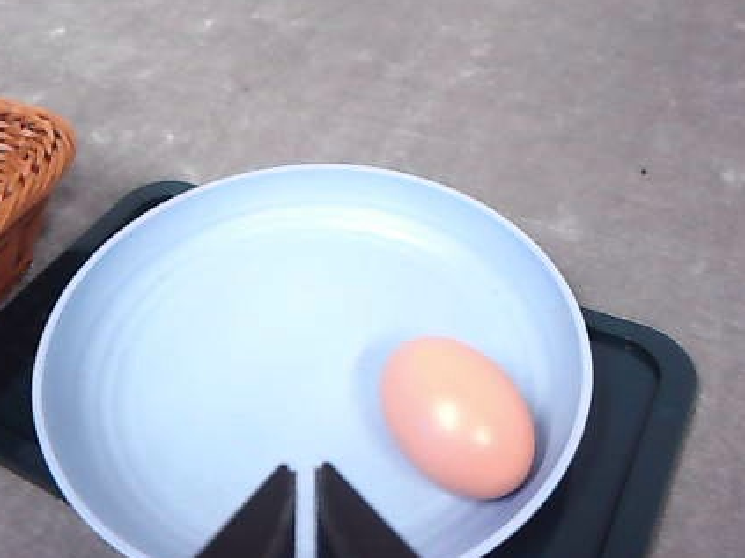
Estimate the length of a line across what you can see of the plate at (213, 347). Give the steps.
Actual span ≈ 19.0 cm
Edge pixels: (41, 443), (582, 320)
Span in the image = √((582 − 41)² + (443 − 320)²) = 555 px
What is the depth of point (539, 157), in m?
0.398
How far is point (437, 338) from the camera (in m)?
0.271
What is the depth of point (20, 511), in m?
0.282
